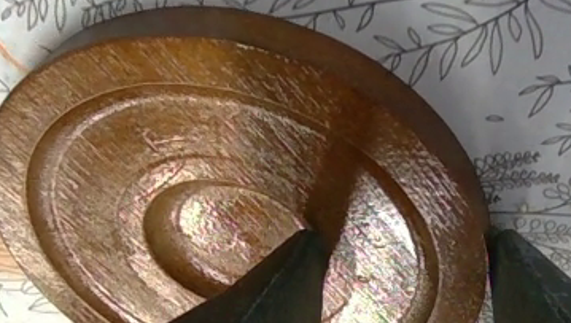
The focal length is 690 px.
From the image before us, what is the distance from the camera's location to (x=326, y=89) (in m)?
0.122

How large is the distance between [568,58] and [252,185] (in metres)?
0.066

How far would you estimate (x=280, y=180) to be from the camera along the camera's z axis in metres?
0.139

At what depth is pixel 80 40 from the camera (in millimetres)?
135

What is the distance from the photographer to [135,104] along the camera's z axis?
13.5 cm

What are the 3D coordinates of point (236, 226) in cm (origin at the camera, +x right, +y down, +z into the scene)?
(-1.0, 1.4, 15.0)

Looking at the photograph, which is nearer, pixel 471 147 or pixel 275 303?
pixel 275 303

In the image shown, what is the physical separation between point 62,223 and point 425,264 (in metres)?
0.079

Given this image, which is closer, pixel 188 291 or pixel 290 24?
pixel 290 24

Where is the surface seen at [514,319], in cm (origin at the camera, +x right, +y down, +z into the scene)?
(3.7, 2.6, 10.7)

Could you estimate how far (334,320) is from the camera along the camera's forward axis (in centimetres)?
15.9

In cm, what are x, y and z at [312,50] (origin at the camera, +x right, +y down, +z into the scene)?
(0.5, -2.0, 12.3)

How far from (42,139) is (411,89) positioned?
0.243ft

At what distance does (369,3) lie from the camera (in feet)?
0.389

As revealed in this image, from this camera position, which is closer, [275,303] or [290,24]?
[275,303]

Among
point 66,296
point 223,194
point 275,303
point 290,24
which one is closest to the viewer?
point 275,303

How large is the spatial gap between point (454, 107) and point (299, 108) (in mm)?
29

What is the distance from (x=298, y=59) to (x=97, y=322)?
9.4cm

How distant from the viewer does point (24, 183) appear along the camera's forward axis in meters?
0.156

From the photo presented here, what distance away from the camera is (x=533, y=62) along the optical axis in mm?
116

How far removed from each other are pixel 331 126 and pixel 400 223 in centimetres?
2.6

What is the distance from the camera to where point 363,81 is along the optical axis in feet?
0.401

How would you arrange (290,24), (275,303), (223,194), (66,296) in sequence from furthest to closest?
1. (66,296)
2. (223,194)
3. (290,24)
4. (275,303)
